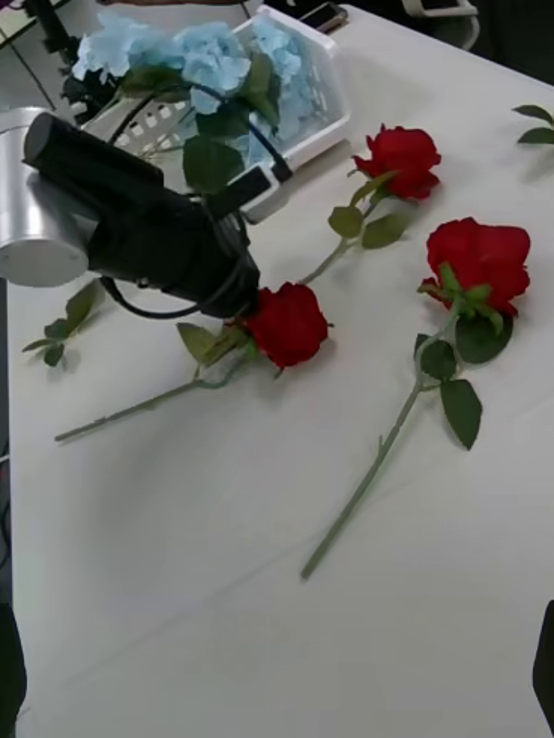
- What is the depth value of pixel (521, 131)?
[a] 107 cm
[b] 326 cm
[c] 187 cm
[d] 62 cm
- d
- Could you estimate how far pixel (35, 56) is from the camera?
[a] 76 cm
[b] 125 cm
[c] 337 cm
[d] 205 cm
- d
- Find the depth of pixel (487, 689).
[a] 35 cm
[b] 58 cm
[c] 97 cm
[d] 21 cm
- a
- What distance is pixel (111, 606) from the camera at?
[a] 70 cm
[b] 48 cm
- b
